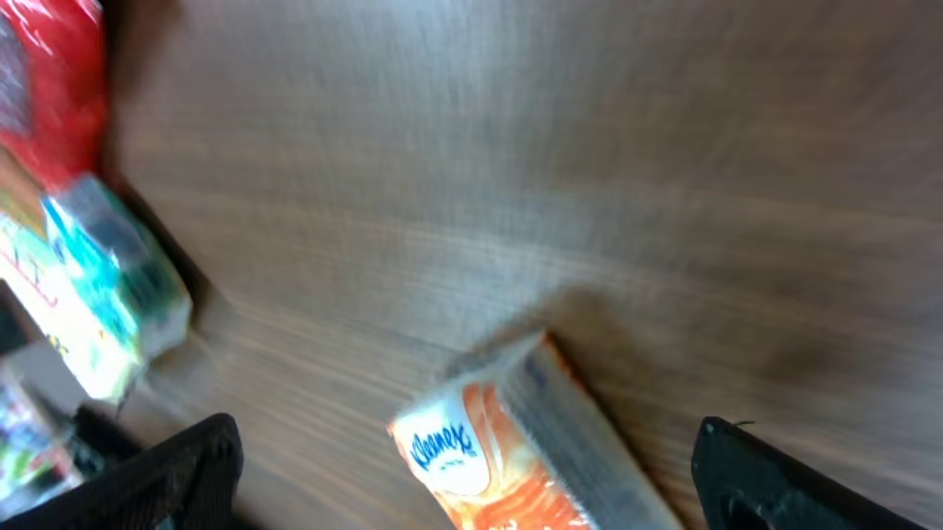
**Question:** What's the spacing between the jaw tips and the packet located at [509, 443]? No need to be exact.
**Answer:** 0.02 metres

